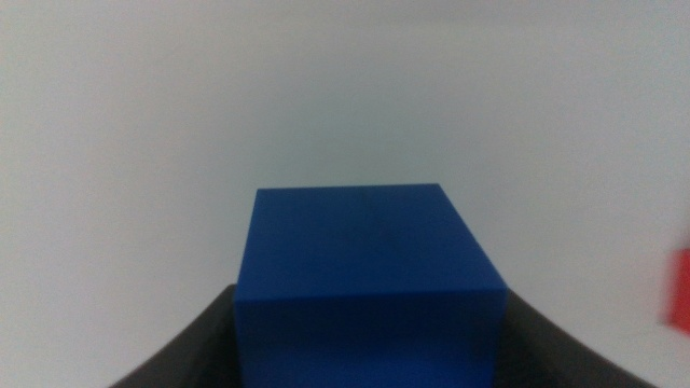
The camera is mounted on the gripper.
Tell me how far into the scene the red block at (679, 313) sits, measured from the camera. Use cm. 30.5 cm.
